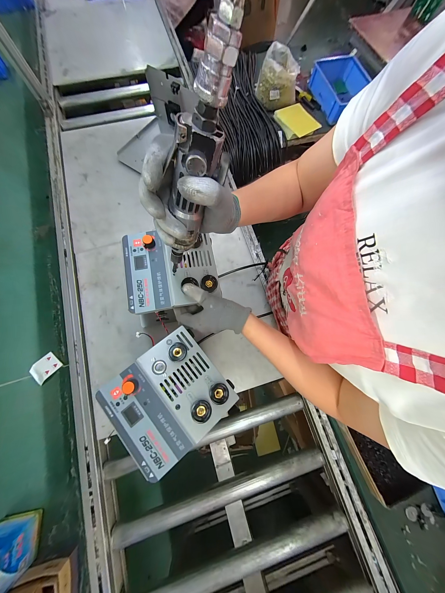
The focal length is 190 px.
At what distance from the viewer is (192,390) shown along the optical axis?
306 millimetres

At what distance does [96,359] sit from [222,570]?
62.2 cm

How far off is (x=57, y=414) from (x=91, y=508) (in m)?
0.251

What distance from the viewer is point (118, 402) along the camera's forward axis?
292 mm

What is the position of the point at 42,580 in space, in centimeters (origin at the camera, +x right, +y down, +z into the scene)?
(-37.9, 59.7, 40.3)

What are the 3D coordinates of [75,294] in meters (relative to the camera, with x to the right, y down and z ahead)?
(-0.496, -0.006, 0.648)

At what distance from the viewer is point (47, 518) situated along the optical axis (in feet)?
1.570

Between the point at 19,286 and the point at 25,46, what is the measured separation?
113.9cm

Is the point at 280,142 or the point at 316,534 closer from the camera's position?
the point at 316,534

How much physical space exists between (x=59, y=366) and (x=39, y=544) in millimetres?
402

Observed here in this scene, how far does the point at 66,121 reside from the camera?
86.6 centimetres

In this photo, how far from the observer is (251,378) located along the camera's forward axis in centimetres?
58.2

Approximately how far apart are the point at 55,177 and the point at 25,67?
0.399 m

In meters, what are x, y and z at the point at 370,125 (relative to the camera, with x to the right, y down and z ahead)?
(0.144, -0.166, 0.186)

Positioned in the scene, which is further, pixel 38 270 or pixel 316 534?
pixel 38 270

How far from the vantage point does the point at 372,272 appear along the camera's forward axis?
19.2 cm

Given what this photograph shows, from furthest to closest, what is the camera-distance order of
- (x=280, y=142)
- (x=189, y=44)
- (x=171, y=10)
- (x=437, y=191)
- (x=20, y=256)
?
(x=189, y=44)
(x=171, y=10)
(x=280, y=142)
(x=20, y=256)
(x=437, y=191)

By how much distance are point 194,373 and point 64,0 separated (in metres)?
2.017

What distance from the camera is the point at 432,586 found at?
1.458 feet

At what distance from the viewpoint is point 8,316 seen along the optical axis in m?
0.606

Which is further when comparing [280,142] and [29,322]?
[280,142]

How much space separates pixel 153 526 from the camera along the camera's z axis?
49.6 centimetres

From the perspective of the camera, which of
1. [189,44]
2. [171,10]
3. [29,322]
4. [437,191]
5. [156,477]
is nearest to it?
[437,191]
